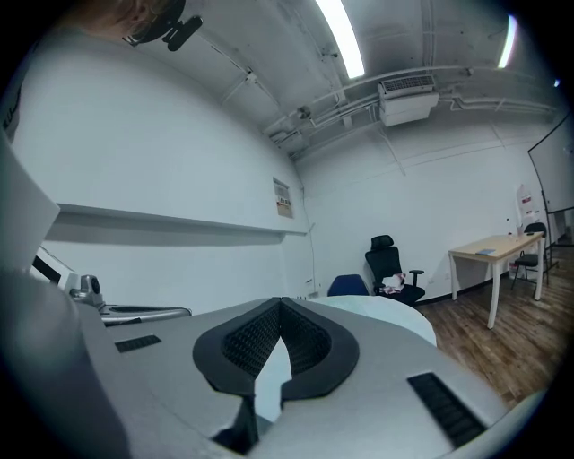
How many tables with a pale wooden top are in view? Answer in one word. One
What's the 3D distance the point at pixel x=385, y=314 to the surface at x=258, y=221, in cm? ~119 cm.
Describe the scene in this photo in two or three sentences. A wide fisheye view shows a room with white walls, exposed pipes along the ceiling and a wood-look floor. A grey gripper with black ribbed pads fills the foreground. Some furniture stands by the far wall, under a white unit mounted near the ceiling.
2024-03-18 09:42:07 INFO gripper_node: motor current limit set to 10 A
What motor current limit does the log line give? 10 A
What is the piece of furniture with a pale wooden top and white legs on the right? A table
